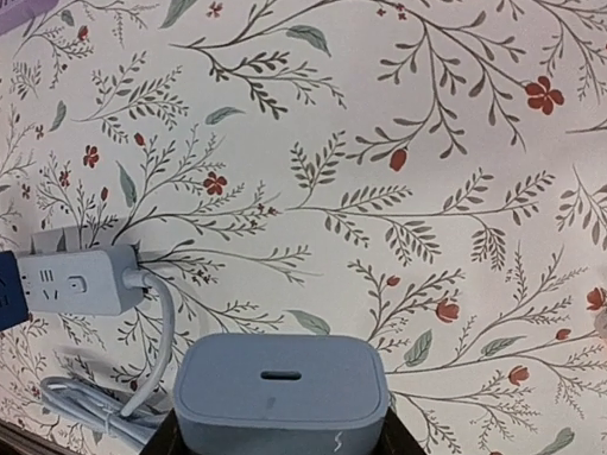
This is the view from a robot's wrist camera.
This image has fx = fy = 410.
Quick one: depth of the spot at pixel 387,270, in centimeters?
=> Seen from the camera, the spot at pixel 387,270 lies at a depth of 20.2 cm.
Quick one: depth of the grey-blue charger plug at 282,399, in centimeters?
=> Seen from the camera, the grey-blue charger plug at 282,399 lies at a depth of 7.1 cm.
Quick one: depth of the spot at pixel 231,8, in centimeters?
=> Seen from the camera, the spot at pixel 231,8 lies at a depth of 20.3 cm.
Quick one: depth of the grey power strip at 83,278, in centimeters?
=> Seen from the camera, the grey power strip at 83,278 lies at a depth of 23.6 cm.
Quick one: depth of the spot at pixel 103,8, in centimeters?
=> Seen from the camera, the spot at pixel 103,8 lies at a depth of 23.1 cm.
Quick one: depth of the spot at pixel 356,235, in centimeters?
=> Seen from the camera, the spot at pixel 356,235 lies at a depth of 20.4 cm.
